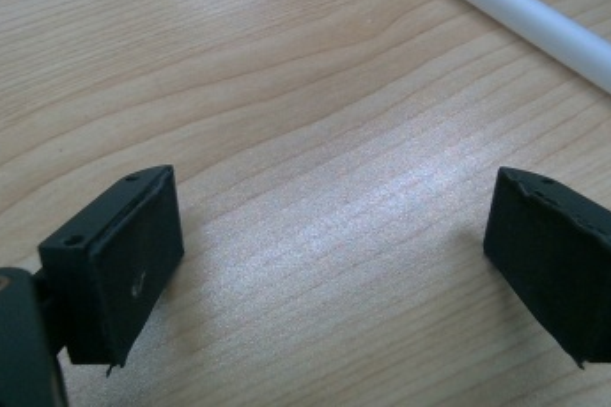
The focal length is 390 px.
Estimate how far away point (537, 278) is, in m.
0.076
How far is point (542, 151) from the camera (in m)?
0.117
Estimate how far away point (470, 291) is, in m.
0.099
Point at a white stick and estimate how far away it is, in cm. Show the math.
Position in the image: (608, 66)
Endpoints: (562, 63), (584, 29)
Apparent size = sqrt((584 - 562)**2 + (63 - 29)**2) = 40 px
True size ~ 1.3 cm
Depth = focal length * true size / apparent size = 390 * 1.3 / 40 = 12.7 cm
